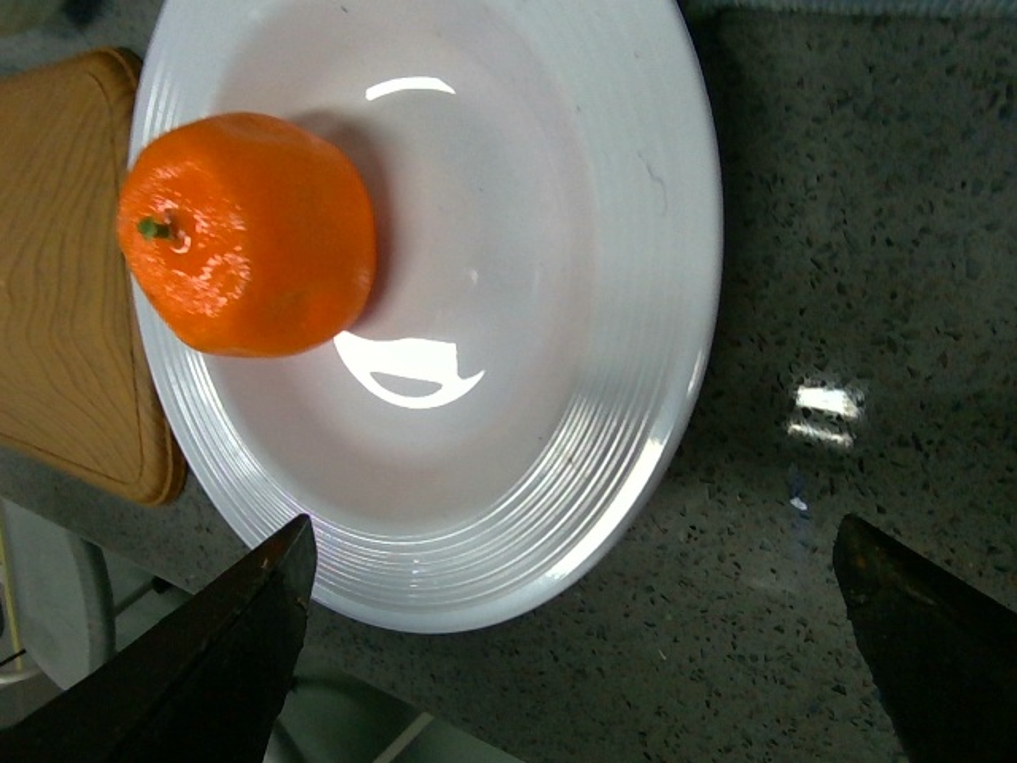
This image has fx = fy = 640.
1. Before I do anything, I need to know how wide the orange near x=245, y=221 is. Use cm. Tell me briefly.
It's about 7.1cm across.
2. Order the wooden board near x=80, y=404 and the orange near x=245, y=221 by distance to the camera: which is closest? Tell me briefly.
Going with the orange.
